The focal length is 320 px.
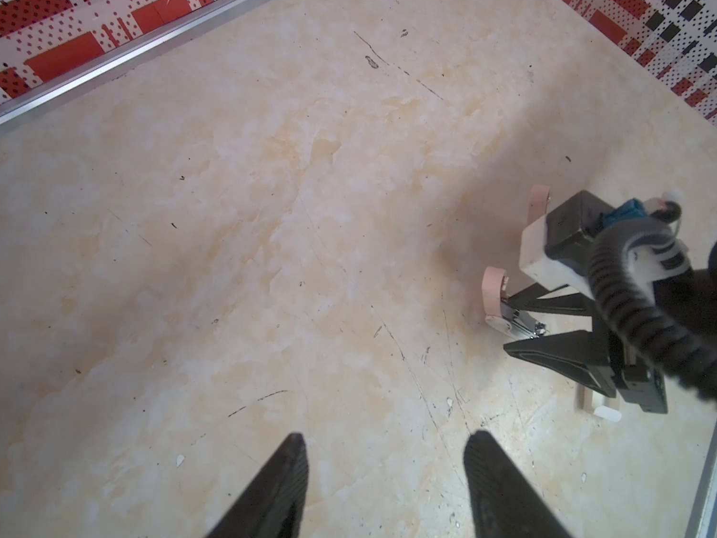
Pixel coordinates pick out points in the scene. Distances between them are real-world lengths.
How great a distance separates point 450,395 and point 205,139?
344mm

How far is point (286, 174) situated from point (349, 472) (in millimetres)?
271

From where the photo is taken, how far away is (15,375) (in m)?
0.269

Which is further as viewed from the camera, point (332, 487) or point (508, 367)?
point (508, 367)

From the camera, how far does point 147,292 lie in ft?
0.977

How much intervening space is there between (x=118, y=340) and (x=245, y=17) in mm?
372

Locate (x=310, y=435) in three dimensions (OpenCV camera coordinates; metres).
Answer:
(-0.038, 0.130, 0.275)

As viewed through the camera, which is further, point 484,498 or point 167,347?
point 167,347

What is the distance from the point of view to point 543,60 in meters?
0.463

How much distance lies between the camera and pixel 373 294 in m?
0.319

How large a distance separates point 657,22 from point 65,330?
35.06 inches

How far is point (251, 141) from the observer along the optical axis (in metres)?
0.358

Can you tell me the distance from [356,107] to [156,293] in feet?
0.920

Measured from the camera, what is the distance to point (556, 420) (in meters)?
0.299

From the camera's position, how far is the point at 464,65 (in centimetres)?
43.6

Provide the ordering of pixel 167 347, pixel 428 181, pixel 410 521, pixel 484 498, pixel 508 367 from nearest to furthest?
pixel 484 498 → pixel 410 521 → pixel 167 347 → pixel 508 367 → pixel 428 181

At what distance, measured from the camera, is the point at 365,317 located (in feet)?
1.022

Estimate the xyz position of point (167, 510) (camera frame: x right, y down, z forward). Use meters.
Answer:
(-0.138, 0.165, 0.251)

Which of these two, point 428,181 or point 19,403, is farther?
point 428,181

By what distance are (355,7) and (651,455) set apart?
607mm

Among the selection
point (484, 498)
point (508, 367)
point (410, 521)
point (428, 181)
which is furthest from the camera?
point (428, 181)

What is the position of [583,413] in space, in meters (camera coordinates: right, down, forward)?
(0.225, 0.135, 0.304)

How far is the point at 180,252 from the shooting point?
0.312 m
